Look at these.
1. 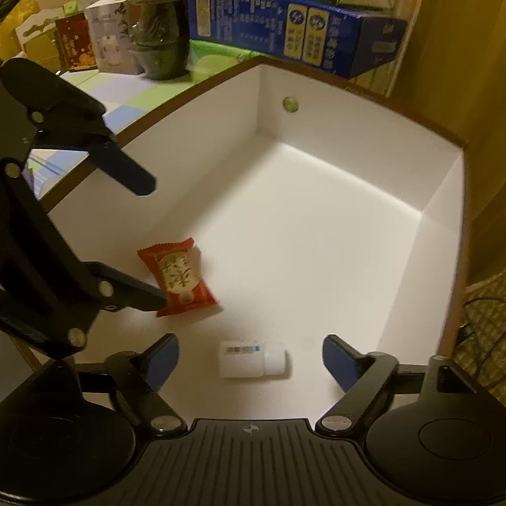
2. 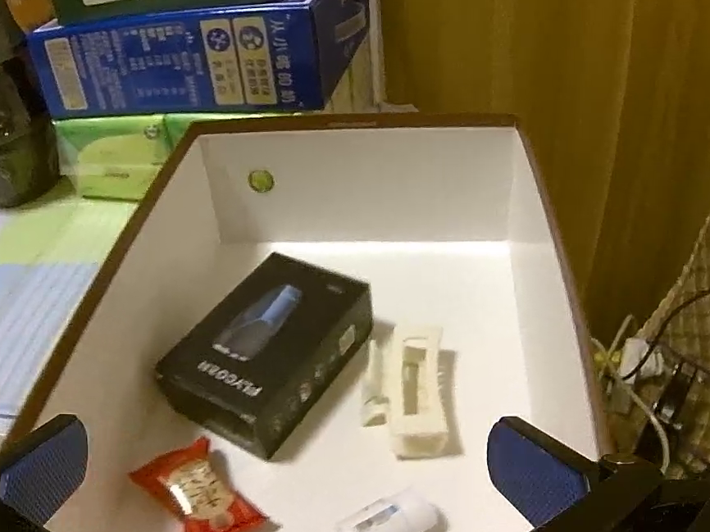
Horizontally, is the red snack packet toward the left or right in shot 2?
left

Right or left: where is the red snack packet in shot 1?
left

